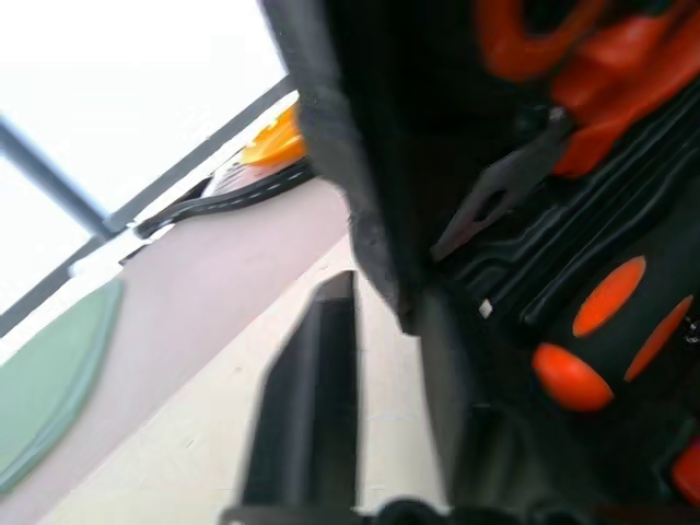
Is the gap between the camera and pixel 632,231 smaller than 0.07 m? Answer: no
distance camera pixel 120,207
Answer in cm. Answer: 73.6 cm
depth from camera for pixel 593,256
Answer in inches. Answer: 4.1 in
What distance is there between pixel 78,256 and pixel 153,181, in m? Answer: 0.175 m
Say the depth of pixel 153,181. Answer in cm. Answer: 74.9 cm
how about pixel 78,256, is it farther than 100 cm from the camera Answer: no
